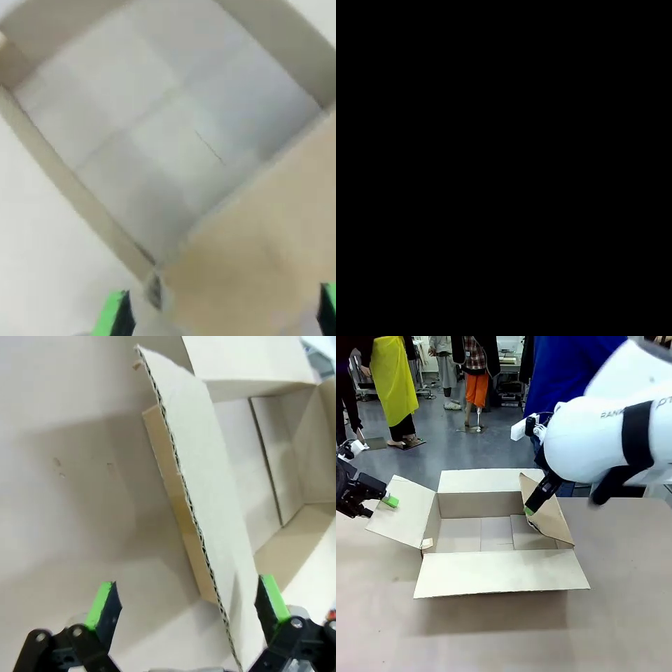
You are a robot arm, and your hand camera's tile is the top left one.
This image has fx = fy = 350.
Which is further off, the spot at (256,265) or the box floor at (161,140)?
the box floor at (161,140)
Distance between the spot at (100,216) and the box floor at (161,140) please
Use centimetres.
10.0cm
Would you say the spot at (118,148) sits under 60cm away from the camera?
yep
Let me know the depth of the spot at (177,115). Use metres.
0.363m
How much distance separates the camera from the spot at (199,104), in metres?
0.364m
